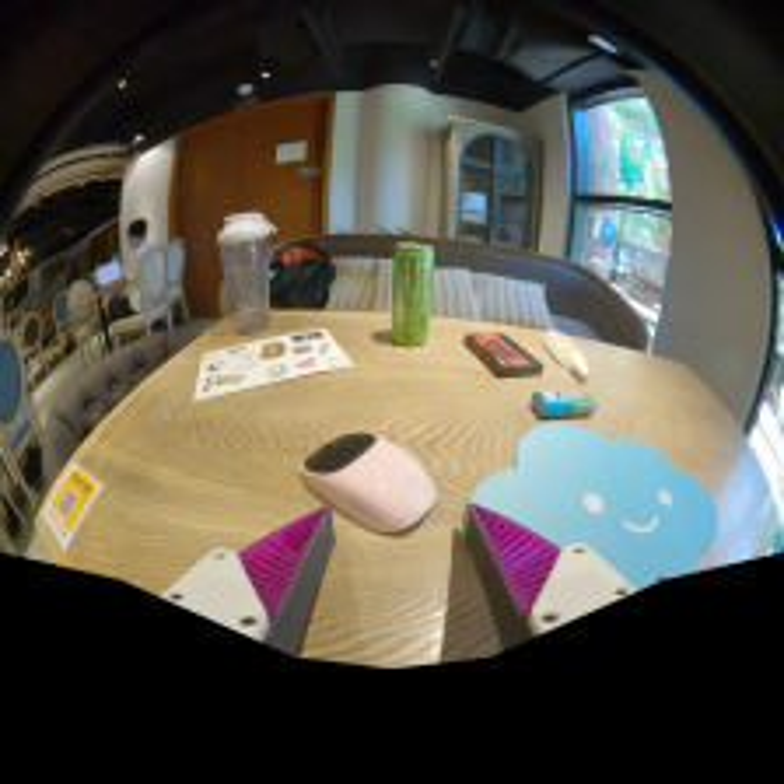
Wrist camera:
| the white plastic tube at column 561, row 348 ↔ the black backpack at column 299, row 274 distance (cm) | 119.7 |
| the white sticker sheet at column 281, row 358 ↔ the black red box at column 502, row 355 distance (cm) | 31.5 |
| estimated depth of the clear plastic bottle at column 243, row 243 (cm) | 40.8 |
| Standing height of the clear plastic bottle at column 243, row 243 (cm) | 20.2 |
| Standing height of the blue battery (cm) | 2.3 |
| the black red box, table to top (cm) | 1.7 |
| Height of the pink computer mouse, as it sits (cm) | 3.3 |
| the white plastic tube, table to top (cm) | 2.3 |
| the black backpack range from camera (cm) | 129.2 |
